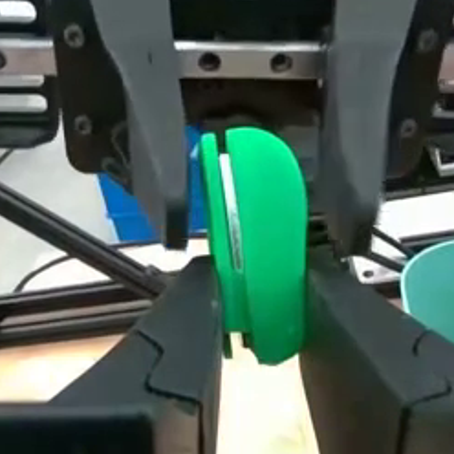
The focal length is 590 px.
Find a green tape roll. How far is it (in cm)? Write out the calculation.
Position in the image: (255, 264)
Edge pixels: (247, 127), (273, 364)
Apparent span = sqrt((273 - 247)^2 + (364 - 127)^2) = 238 px
True span: about 3.8 cm
Depth = focal length * true span / apparent span = 590 * 3.8 / 238 = 9.4 cm
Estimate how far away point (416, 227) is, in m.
0.66
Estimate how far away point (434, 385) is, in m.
0.06
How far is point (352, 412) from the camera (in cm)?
7.3
